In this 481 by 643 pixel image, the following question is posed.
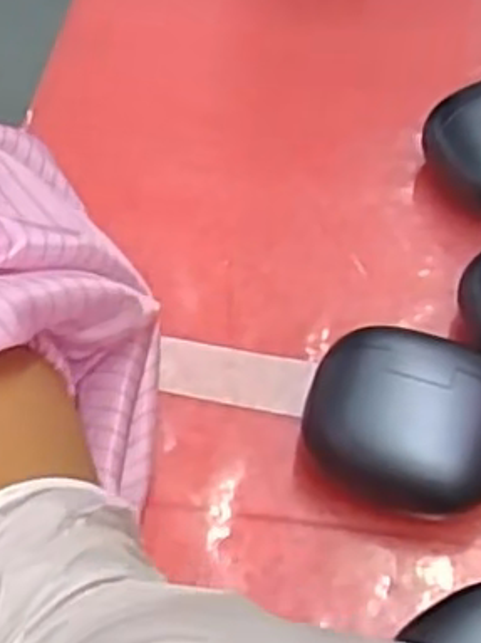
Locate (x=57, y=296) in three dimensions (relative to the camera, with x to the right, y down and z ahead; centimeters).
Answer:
(-4.4, -0.6, 24.4)

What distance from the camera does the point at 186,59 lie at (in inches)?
15.57

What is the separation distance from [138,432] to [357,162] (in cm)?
13.6

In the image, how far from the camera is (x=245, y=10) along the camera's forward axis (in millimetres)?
402

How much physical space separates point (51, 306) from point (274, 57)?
7.24 inches

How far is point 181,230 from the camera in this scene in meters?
0.348

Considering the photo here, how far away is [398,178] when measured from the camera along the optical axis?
355 mm

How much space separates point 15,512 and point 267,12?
26.0 cm

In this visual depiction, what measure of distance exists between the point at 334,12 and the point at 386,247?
0.377 ft

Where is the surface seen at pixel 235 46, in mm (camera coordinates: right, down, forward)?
(-2, -110, 394)

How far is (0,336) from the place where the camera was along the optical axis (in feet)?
0.757

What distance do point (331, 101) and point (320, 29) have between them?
3.6 centimetres

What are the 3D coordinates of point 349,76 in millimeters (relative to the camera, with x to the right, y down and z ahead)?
(42, -96, 383)

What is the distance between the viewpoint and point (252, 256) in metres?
0.341

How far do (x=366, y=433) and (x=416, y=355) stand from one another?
26 millimetres

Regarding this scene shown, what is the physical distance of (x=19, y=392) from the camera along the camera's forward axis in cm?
24.6

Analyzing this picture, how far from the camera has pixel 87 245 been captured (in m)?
0.265

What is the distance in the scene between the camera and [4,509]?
0.663ft
